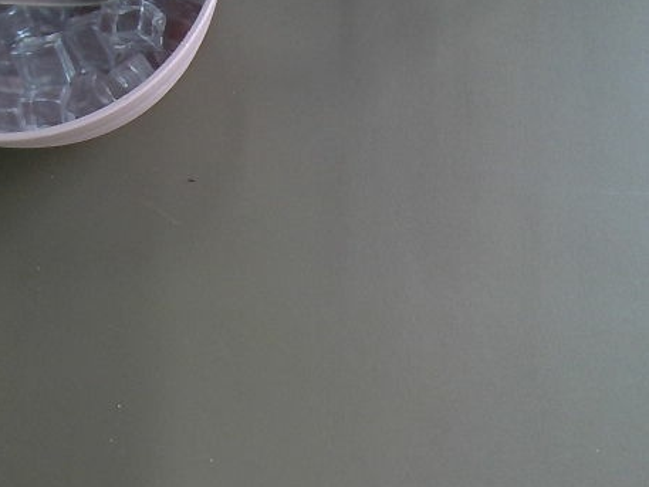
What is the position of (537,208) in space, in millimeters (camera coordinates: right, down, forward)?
(127, -21, 396)

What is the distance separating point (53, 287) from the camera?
36.8 centimetres

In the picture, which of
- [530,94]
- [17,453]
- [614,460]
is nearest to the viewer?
[17,453]

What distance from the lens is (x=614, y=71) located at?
1.349 feet

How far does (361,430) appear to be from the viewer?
370 millimetres

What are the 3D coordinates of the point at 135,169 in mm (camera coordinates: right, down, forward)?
(-109, -43, 380)

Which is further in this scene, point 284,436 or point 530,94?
point 530,94

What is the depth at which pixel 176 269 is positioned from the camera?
0.38 m

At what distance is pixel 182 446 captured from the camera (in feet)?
1.19

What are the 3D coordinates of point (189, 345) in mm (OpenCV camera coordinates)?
(-77, 58, 369)

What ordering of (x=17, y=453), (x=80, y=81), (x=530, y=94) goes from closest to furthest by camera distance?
(x=80, y=81)
(x=17, y=453)
(x=530, y=94)

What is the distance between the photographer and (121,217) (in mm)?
376

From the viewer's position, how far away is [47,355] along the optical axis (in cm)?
36.2

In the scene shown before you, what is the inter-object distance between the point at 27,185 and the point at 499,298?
11.04 inches

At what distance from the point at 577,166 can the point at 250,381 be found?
0.23m

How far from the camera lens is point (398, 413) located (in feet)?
1.22

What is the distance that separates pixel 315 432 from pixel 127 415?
10.6 centimetres

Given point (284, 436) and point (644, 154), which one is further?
point (644, 154)

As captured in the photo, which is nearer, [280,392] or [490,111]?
[280,392]

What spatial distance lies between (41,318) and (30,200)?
6.8 cm

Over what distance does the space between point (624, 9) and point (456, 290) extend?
20.7 centimetres

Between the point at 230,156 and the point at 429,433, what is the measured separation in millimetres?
197

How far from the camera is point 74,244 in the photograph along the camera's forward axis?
0.37 m
